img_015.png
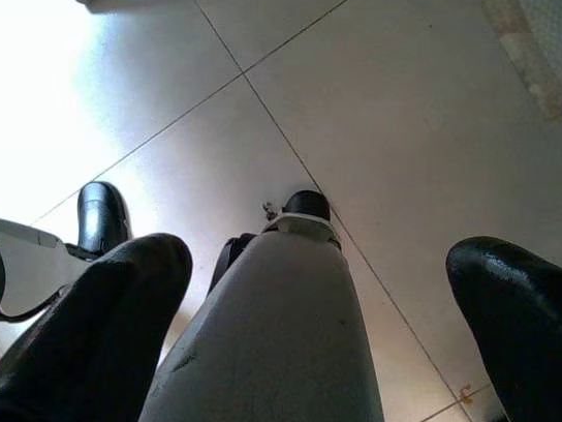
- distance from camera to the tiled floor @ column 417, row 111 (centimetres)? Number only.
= 56.4
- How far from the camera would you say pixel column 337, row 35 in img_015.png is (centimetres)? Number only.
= 56.4
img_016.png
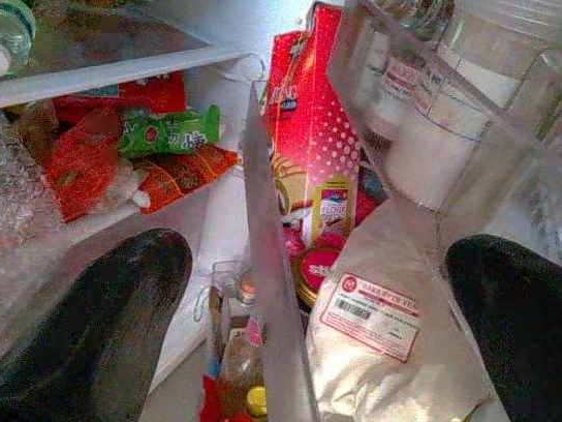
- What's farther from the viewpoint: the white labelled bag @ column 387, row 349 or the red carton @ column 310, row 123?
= red carton
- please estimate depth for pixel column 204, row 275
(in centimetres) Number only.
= 90.0
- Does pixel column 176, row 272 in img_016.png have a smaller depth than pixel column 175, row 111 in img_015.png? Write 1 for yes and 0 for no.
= 1
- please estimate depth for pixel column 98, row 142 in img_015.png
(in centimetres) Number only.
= 61.5
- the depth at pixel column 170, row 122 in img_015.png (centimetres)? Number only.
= 60.1
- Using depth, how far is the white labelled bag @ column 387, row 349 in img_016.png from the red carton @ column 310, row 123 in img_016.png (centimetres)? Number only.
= 21.5
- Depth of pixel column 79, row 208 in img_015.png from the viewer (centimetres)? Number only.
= 61.8
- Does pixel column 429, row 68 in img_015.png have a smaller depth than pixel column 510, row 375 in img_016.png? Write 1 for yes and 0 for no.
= 0
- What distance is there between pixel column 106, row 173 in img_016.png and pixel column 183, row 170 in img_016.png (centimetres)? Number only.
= 13.7
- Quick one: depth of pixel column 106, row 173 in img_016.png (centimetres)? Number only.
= 54.8
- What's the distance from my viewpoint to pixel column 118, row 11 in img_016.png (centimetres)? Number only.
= 64.1
